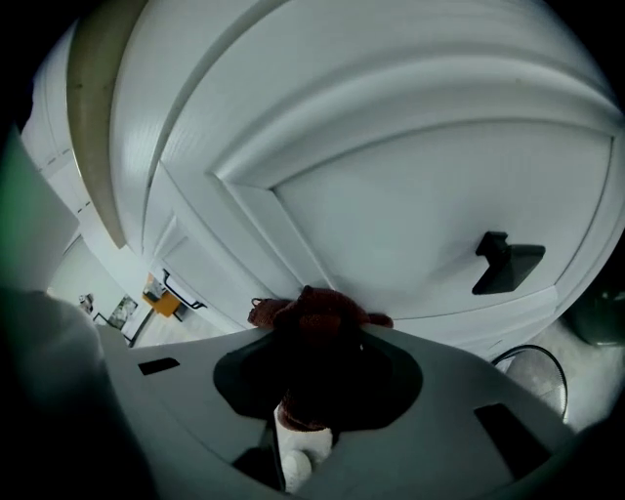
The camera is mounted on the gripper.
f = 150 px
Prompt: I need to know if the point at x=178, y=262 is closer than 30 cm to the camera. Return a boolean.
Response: true

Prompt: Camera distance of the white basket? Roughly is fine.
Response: I can't answer that: there isn't a white basket in the photo.

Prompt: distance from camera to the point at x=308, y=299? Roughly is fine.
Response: About 10 cm.

